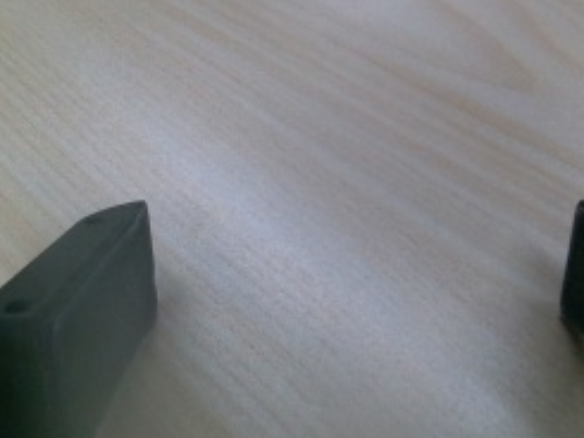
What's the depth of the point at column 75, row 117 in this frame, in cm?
Roughly 12.8 cm.

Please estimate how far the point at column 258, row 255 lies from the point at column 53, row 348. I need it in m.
Roughly 0.053 m in a straight line.

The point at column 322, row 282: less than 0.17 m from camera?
yes

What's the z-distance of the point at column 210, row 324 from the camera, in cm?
Close to 10.4 cm.

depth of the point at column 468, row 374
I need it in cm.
It's about 9.7 cm away.

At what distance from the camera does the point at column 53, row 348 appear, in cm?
Approximately 6.1 cm.

